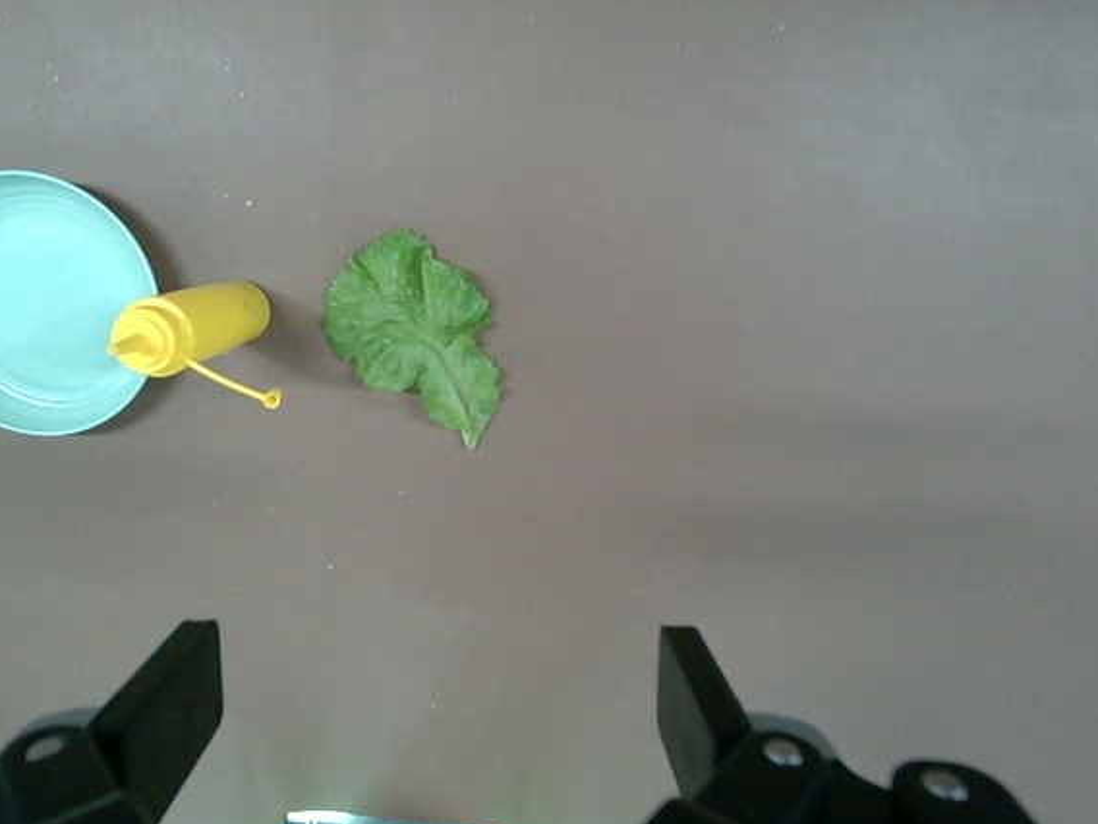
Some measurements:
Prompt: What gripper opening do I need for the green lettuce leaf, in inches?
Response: 4.1

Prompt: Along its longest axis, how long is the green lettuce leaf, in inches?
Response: 5.9

